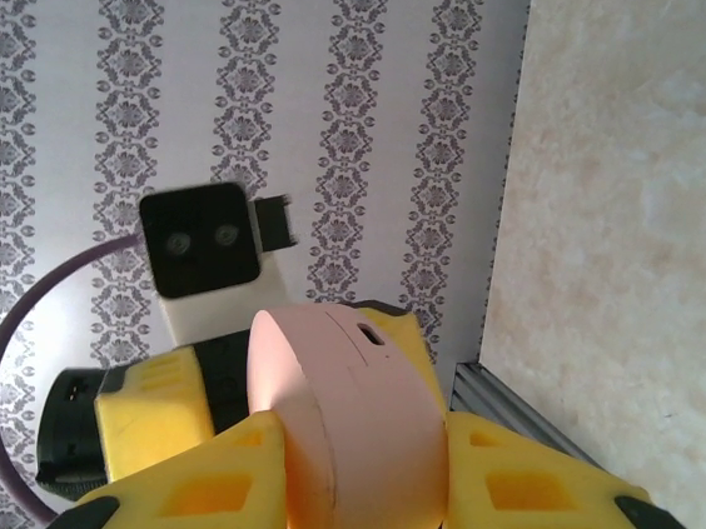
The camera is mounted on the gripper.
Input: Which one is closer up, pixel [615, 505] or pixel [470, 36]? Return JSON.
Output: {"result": "pixel [615, 505]"}
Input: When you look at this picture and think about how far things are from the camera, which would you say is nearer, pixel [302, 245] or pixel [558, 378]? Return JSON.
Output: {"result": "pixel [558, 378]"}
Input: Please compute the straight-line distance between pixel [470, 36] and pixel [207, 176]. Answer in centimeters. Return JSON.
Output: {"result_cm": 40.1}
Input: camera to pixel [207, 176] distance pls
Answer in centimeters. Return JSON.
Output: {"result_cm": 63.1}
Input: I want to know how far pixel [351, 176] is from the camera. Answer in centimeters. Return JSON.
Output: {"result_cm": 66.6}
